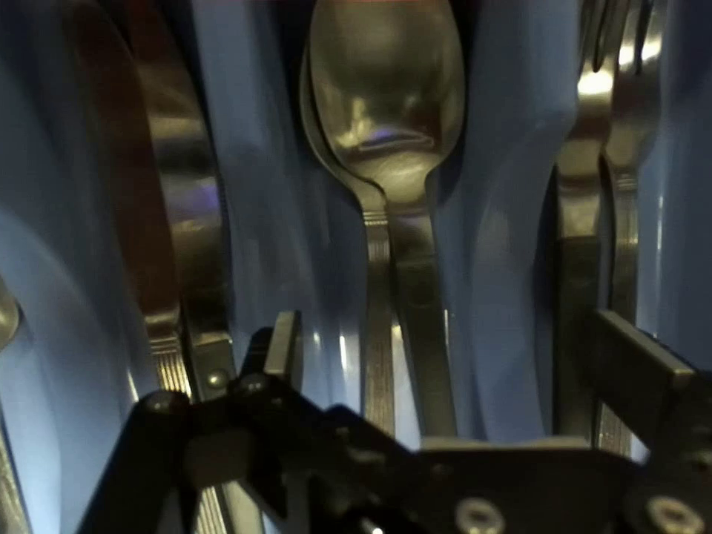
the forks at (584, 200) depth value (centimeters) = 14.6
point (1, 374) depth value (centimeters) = 14.1
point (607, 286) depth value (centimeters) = 15.3
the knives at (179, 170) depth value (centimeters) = 13.4
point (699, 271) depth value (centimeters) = 15.4
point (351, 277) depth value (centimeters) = 15.3
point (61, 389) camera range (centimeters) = 13.9
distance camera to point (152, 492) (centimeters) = 8.1
